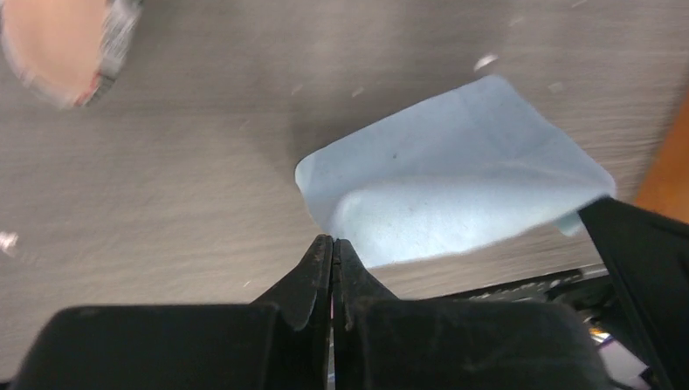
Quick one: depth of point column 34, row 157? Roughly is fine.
Roughly 17 cm
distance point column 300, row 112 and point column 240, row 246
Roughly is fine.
Roughly 9 cm
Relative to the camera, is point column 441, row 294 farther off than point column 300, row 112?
Yep
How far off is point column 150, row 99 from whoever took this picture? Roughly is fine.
Roughly 18 cm
